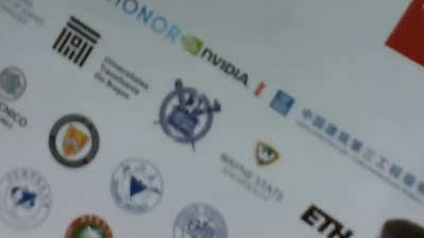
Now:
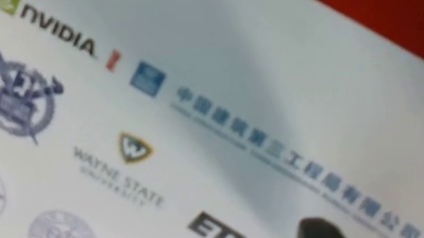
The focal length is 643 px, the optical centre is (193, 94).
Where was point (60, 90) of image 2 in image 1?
[218, 109]
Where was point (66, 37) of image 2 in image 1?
[229, 72]
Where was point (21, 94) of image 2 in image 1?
[190, 111]
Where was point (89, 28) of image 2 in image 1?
[245, 65]
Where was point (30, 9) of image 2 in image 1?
[208, 51]
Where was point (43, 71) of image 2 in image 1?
[208, 95]
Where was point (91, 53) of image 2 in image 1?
[245, 83]
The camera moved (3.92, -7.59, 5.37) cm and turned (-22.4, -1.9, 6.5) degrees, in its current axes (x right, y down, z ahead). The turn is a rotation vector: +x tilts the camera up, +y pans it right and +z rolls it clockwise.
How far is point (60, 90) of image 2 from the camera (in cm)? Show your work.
Same point in image 1: (218, 109)
Lens distortion: small
Without the rotation = (218, 109) rotated by (22.4, 1.9, -6.5) degrees = (229, -158)
Disparity in y = -158 − 90 = -248 px
Pixels from centre = -158 − 94 = -252 px
Depth = (focal length × move down − pixels from centre × move ahead) ÷ disparity = (643 × (-7.59) − (-252) × 5.37) ÷ (-248) = (-4880.37 − (-1353.24)) ÷ (-248) = -3527.13 ÷ (-248) = 14.2 cm
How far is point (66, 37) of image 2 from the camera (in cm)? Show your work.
Same point in image 1: (229, 72)
Lens distortion: small
Without the rotation = (229, 72) rotated by (22.4, 1.9, -6.5) degrees = (237, -203)
Disparity in y = -203 − 37 = -240 px
Pixels from centre = -203 − 94 = -297 px
Depth = (focal length × move down − pixels from centre × move ahead) ÷ disparity = (643 × (-7.59) − (-297) × 5.37) ÷ (-240) = (-4880.37 − (-1594.89)) ÷ (-240) = -3285.48 ÷ (-240) = 13.7 cm
